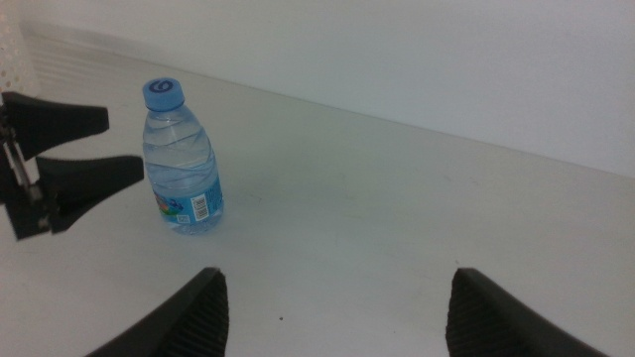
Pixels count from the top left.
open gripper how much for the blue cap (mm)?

The physical width of the blue cap comes out to 29 mm.

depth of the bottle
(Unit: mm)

Judging by eye, the bottle is 415 mm from the camera.

